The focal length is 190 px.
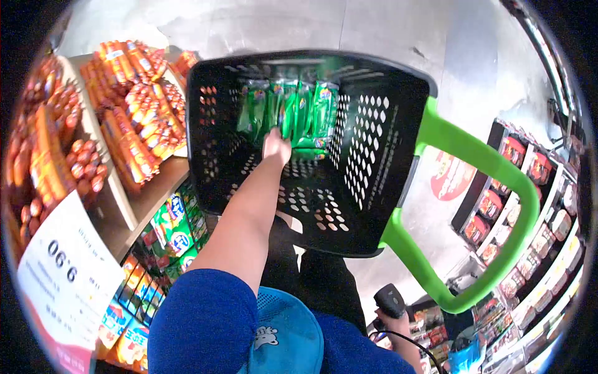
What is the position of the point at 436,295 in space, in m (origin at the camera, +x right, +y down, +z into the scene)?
(0.214, 0.156, 0.212)

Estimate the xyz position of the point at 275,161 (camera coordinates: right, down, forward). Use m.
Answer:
(-0.052, -0.075, 0.417)

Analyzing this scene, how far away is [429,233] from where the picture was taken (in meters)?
1.229

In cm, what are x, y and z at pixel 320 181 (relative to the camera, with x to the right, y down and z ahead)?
(7.4, -4.9, 64.7)

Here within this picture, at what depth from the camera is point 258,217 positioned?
29.5 cm

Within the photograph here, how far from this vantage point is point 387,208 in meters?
0.352

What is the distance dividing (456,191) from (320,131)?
3.692ft

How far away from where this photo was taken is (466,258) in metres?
1.556

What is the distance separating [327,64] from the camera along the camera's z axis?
50.9 centimetres

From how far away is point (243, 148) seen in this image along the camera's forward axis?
0.724 meters

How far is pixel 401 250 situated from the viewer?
11.96 inches

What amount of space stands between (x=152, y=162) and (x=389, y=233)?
0.461 meters

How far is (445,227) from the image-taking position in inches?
47.48

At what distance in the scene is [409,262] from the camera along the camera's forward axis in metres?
0.281
